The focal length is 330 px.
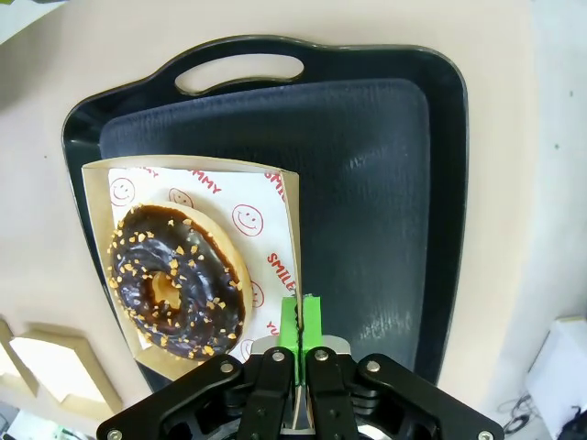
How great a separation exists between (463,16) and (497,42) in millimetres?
32

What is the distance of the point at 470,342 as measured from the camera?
0.284 meters

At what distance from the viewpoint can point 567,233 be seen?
103.6 centimetres

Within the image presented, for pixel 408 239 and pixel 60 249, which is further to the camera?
pixel 60 249

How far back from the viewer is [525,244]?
240 mm

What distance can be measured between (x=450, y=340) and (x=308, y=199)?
196 millimetres

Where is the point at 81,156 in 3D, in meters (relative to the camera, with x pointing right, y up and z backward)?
(-0.165, 0.056, -0.217)

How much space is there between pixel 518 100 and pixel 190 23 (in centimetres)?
24.6

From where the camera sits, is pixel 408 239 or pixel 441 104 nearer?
pixel 441 104

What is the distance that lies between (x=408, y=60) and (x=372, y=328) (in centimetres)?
21.4

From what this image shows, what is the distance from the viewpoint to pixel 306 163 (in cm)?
22.5

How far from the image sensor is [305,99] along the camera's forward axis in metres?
0.209

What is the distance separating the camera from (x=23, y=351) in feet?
1.012

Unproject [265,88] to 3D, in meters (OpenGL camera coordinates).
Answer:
(-0.019, 0.093, -0.208)

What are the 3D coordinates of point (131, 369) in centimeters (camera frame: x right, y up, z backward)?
(-18.8, -16.4, -33.1)

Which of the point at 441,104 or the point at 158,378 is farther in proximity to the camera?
the point at 158,378

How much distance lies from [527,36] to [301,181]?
0.212 meters

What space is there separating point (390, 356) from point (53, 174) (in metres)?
0.354

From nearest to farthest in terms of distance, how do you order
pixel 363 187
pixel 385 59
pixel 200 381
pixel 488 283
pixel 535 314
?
pixel 200 381, pixel 385 59, pixel 363 187, pixel 488 283, pixel 535 314

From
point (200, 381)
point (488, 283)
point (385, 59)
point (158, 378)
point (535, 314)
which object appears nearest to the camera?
point (200, 381)

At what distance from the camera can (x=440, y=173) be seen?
8.42 inches

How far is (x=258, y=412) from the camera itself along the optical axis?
0.081 metres

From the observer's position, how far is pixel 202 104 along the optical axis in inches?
8.41
